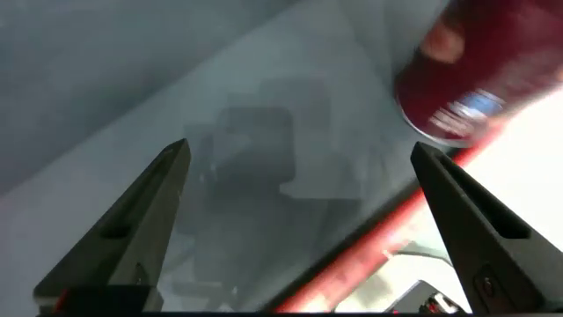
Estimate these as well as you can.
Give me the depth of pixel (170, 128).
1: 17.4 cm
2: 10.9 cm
1
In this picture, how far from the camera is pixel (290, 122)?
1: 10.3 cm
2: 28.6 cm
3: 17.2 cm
3
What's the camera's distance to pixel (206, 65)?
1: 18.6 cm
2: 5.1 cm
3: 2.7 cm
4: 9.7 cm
1
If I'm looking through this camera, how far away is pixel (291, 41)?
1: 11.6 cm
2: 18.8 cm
2
